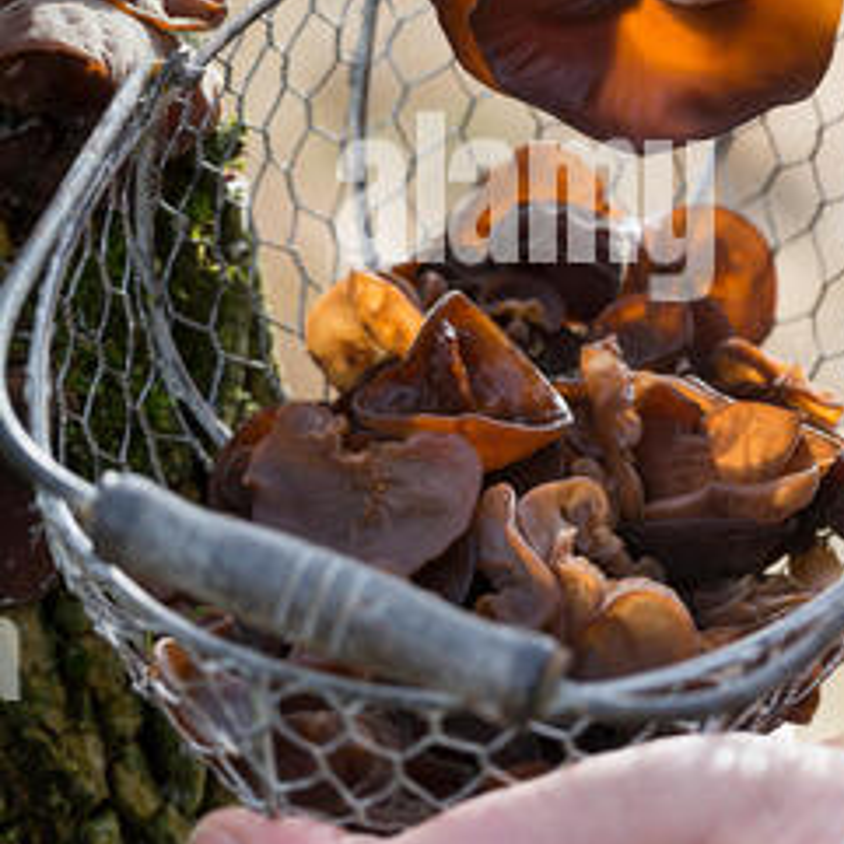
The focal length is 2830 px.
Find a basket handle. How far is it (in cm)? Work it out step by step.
Pixel: (323, 600)
Edges: (89, 509), (555, 688)
Size in the image = √((555 − 89)² + (688 − 509)²) = 499 px
Physical size ≈ 8.7 cm
Distance = focal length × physical size / size in the image = 2830 × 8.7 / 499 = 49.3 cm
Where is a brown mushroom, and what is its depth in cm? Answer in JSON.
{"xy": [597, 5], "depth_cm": 65.7}
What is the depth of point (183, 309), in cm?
71.7
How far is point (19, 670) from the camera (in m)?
0.678
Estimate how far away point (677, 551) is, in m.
0.633
